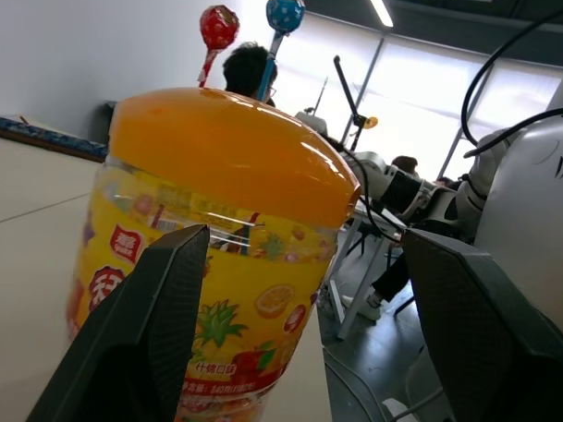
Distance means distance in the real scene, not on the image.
Now find how far point [10, 129] is from point [268, 203].
Answer:
~0.739 metres
Now find how far point [221, 356] is from point [329, 211].
Answer:
~0.069 metres
Now find how far point [177, 177] is from point [204, 229].
Answer:
~0.029 metres
Report the depth value at point [177, 177].
Answer:
~0.119 metres
Let me know the depth of point [322, 263].
Answer:
~0.153 metres
What's the depth of point [221, 356] in this frame?
Answer:
~0.137 metres
